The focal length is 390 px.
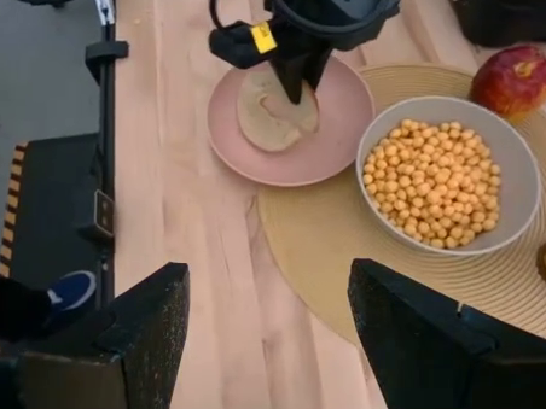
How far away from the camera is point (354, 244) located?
0.426 meters

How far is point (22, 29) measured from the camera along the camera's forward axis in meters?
1.643

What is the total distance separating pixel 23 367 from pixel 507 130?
0.466 meters

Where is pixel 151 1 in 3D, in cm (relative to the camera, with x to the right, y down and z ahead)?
(-18.3, -30.4, 56.7)

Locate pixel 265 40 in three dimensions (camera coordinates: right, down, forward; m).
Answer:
(-0.007, -0.135, 0.322)

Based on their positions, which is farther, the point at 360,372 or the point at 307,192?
the point at 307,192

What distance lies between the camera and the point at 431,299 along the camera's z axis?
8.0 cm

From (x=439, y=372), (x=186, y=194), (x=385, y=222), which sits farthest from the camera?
(x=186, y=194)

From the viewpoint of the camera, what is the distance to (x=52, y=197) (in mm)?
1307

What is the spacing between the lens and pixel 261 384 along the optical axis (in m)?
0.371

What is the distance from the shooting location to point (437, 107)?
1.414ft

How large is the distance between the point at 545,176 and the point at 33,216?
4.594 ft

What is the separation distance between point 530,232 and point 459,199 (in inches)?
4.12

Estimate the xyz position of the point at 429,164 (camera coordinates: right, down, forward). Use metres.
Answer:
(0.159, -0.041, 0.414)

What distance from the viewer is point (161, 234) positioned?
0.426 meters

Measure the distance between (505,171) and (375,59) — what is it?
0.217 metres

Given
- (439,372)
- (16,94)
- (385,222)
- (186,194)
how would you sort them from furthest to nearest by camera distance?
(16,94) → (186,194) → (385,222) → (439,372)

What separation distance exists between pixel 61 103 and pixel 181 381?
4.837ft

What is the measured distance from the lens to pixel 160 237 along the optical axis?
425 mm

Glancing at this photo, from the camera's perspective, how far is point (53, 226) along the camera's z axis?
1.266 metres

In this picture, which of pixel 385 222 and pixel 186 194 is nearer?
pixel 385 222

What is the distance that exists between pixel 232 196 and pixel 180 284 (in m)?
0.362

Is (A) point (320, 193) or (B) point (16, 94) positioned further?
(B) point (16, 94)
